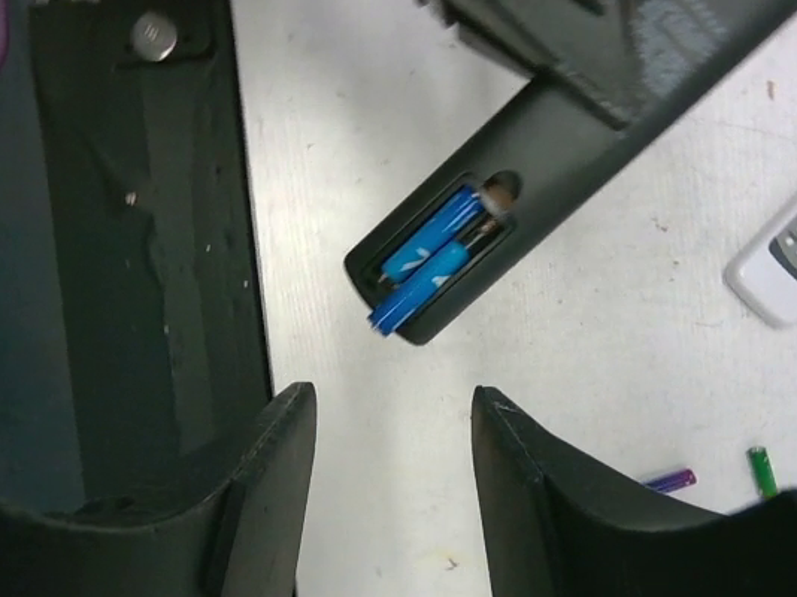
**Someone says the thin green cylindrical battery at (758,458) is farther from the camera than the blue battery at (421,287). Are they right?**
yes

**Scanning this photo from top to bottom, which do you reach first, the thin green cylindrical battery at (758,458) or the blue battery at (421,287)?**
the blue battery

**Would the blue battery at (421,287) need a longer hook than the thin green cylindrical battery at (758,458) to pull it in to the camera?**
no

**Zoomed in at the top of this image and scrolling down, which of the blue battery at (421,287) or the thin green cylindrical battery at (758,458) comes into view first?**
the blue battery

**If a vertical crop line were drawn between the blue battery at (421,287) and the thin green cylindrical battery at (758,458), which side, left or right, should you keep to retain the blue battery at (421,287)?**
left

